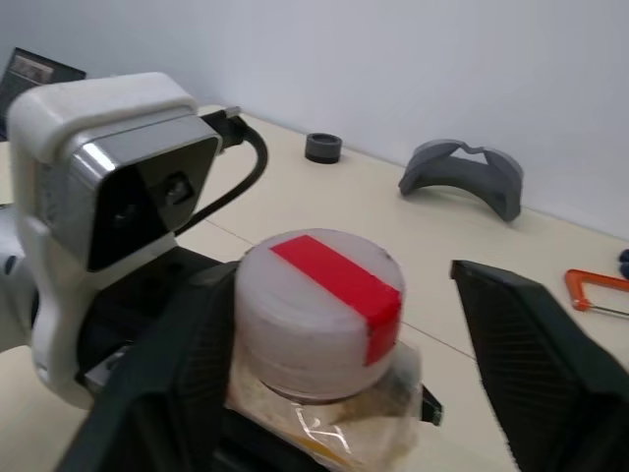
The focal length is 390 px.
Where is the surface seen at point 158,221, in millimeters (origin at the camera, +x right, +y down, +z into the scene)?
(-48, -5, 122)

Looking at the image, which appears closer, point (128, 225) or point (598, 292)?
point (128, 225)

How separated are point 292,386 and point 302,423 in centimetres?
1.2

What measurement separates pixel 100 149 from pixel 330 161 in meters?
0.59

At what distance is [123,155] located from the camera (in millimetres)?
91

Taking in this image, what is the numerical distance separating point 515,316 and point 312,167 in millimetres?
578

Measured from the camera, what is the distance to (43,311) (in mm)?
120

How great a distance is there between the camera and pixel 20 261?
135mm

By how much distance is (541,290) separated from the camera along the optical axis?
0.253 feet

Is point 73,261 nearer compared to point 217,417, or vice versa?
point 217,417

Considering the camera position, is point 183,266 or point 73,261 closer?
point 73,261

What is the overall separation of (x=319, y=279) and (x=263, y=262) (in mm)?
15

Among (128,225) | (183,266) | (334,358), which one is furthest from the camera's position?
(183,266)

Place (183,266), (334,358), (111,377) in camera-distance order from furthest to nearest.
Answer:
(183,266)
(334,358)
(111,377)

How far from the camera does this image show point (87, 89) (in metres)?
0.10

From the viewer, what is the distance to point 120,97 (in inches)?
3.88

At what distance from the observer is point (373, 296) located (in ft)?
0.29

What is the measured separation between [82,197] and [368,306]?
0.07 metres

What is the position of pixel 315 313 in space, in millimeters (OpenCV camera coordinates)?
(1, 17, 84)

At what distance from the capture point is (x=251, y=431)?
0.11 m

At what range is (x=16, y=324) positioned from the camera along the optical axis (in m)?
0.15

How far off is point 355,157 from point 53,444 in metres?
0.60

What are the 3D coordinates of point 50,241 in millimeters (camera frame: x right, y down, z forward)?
(-73, 1, 107)
